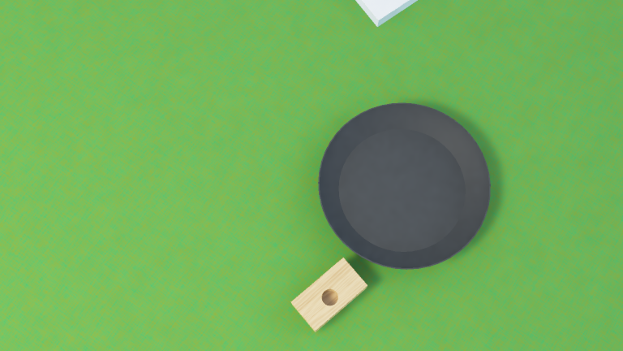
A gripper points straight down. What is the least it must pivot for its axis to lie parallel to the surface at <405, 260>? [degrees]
45°

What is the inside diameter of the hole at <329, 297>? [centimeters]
2 centimetres

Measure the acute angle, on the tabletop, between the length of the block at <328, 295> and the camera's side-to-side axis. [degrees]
40°

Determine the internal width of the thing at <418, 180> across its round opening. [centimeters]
20 centimetres

